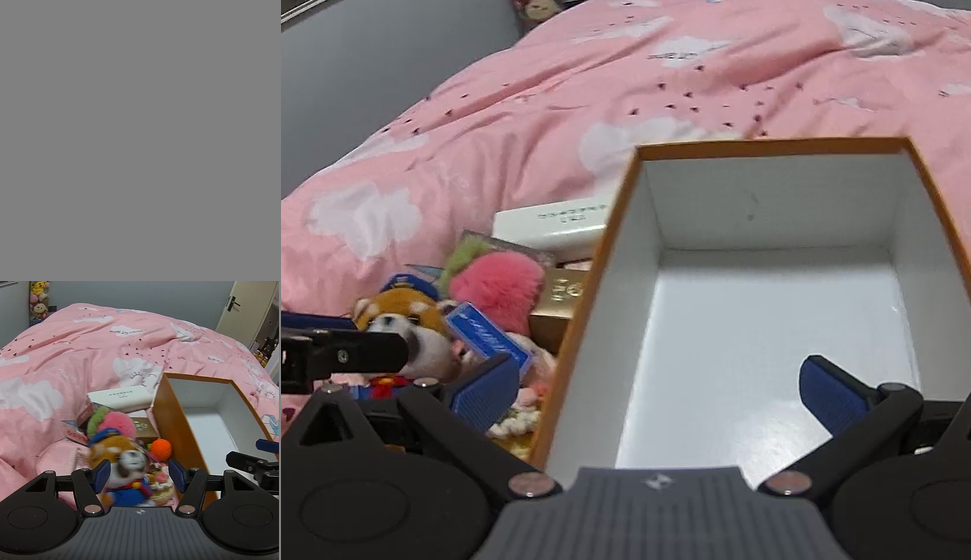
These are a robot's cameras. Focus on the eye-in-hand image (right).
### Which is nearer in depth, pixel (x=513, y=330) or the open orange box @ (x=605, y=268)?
the open orange box @ (x=605, y=268)

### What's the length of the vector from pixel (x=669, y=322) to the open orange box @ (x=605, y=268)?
10.0 cm

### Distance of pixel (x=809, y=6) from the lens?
67.4 cm

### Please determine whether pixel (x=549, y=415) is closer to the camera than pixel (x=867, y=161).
yes

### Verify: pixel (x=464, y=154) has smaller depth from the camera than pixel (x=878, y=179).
no

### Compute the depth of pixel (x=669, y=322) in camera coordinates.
35.3 cm

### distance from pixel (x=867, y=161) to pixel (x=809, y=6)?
61.2 cm

